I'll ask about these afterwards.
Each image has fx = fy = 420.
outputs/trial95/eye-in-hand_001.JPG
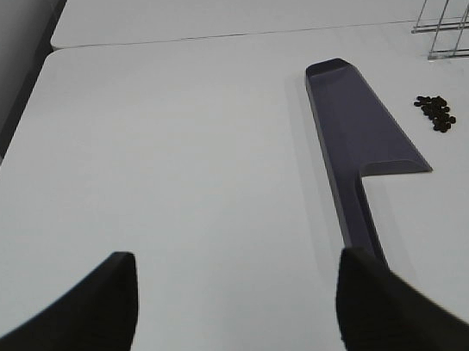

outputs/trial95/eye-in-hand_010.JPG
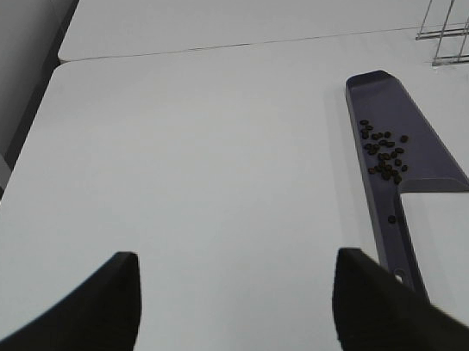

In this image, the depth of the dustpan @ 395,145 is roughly 46.5 cm.
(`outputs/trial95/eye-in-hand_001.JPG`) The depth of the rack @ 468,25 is 62.7 cm.
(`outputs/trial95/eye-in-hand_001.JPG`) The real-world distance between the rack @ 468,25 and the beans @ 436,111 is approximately 21.2 cm.
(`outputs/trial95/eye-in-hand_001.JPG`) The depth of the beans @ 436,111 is 51.0 cm.
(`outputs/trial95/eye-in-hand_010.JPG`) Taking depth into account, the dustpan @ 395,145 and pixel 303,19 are 32.0 cm apart.
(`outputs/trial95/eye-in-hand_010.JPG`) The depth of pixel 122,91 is 59.0 cm.
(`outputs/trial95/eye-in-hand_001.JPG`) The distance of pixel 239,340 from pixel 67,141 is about 31.2 cm.
